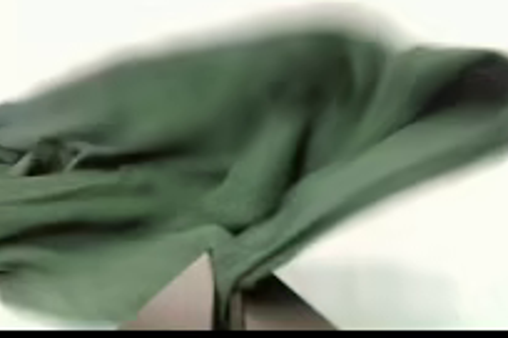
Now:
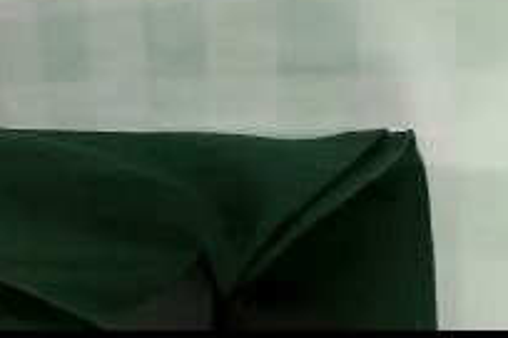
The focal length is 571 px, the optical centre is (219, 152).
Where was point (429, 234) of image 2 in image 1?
out of view
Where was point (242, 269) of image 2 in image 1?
on the gripper
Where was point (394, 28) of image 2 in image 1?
out of view
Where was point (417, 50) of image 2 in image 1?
out of view
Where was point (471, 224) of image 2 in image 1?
out of view
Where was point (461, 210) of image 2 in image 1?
out of view
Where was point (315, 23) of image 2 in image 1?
out of view
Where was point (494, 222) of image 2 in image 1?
out of view
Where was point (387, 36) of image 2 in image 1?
out of view
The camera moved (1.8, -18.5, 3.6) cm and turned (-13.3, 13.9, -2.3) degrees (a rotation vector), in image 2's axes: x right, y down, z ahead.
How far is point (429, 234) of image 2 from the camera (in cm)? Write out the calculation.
Same point in image 1: out of view, so can't triangulate
Depth by eye: about 26.6 cm
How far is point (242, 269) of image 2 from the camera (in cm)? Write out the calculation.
Same point in image 1: it moves with the camera, so can't triangulate
Depth by eye: about 17.3 cm
